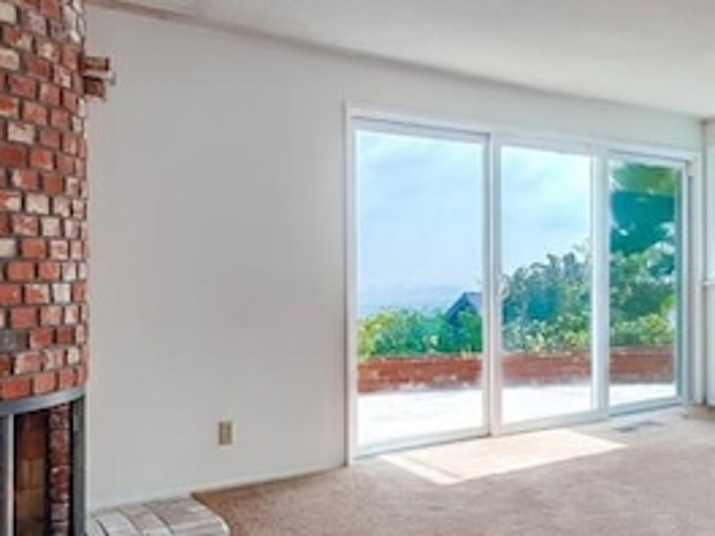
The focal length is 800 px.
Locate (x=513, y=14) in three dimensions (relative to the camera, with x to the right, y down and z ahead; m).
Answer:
(0.74, -1.18, 3.69)

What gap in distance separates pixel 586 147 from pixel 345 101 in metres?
1.87

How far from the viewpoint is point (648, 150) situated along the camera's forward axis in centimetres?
568

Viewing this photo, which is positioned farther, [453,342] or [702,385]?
[702,385]

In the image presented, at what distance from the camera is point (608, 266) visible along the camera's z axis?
5507 millimetres

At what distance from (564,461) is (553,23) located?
236 centimetres

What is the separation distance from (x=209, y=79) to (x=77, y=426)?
1774 mm

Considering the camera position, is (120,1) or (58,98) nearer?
(58,98)

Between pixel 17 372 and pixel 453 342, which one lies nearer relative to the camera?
pixel 17 372

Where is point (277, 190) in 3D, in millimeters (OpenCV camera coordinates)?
(-365, -395, 4320)

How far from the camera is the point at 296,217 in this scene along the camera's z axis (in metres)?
4.37

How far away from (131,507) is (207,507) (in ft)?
1.08

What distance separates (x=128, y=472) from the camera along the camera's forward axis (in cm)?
398

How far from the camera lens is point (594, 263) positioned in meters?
5.50

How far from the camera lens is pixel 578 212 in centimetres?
545

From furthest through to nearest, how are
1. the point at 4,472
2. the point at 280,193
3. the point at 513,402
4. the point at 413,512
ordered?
the point at 513,402 > the point at 280,193 > the point at 413,512 > the point at 4,472

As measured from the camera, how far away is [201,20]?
4.10 metres

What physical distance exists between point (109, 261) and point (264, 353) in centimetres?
85

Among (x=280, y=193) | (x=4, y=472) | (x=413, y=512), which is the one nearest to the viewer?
(x=4, y=472)

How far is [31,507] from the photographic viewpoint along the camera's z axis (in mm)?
3379

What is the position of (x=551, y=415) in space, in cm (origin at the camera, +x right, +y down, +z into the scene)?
(133, 101, 531)

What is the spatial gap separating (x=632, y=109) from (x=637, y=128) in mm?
146

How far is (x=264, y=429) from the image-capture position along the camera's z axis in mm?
4305
